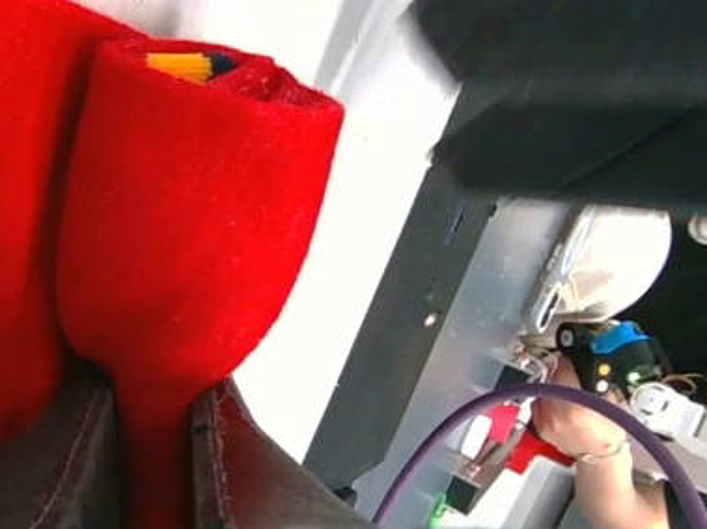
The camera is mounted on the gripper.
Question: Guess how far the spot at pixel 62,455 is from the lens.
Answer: Somewhere near 0.090 metres.

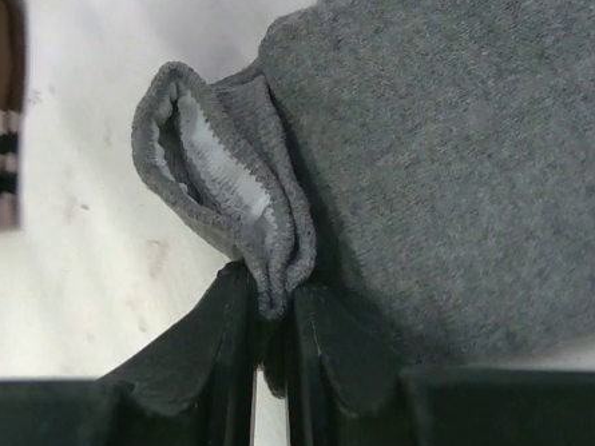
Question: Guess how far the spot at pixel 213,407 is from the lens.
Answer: Somewhere near 0.067 metres.

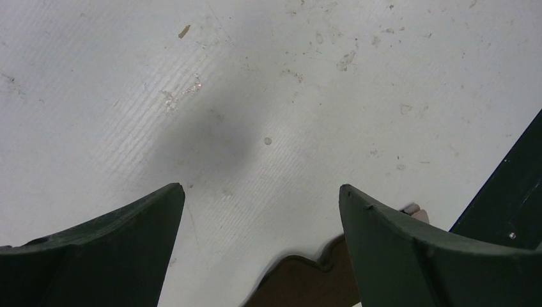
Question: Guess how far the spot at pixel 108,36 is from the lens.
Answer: Somewhere near 0.201 metres.

